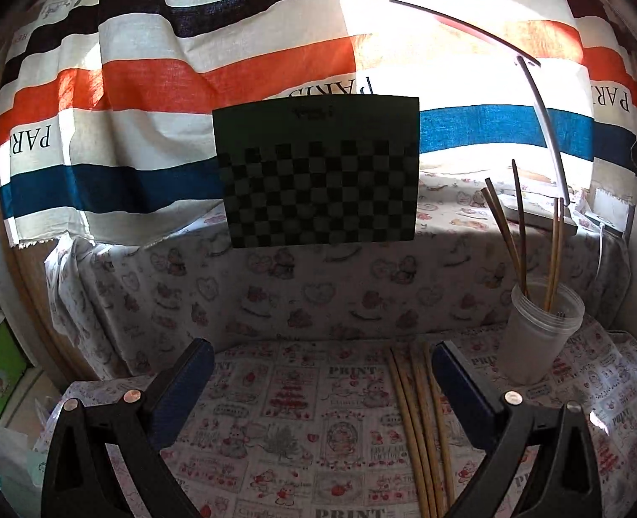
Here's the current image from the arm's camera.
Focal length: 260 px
Q1. What's the straight distance from the surface at (519, 209) over to the surface at (524, 185)? Round it. Reply in plain English.
A1. Around 24 cm, point to point.

Q2. What's the spatial distance between the surface at (179, 384) and the surface at (386, 363)? Round it. Reply in plain English.
A2. Approximately 25 cm.

Q3. Identify the one closer to the camera: the surface at (524, 185) or the surface at (519, 209). Reply in plain English.
A3. It's the surface at (519, 209).

Q4. What's the length of the vector from the surface at (145, 366) to the surface at (433, 97)? Round it. Reply in plain English.
A4. ~59 cm

Q5. Depth check: which is nearer the camera, the surface at (433, 97) or the surface at (367, 180)? Reply in plain English.
A5. The closer one is the surface at (367, 180).

